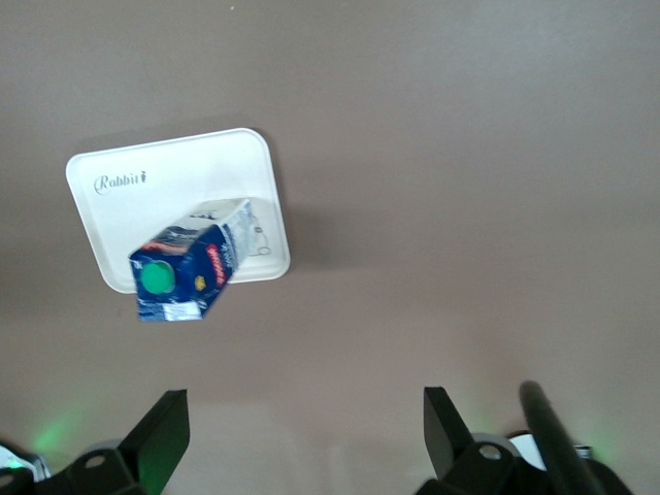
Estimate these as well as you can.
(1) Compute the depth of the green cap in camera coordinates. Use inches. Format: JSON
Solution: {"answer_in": 15.3}
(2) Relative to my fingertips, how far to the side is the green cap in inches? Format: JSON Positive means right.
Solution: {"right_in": -6.2}
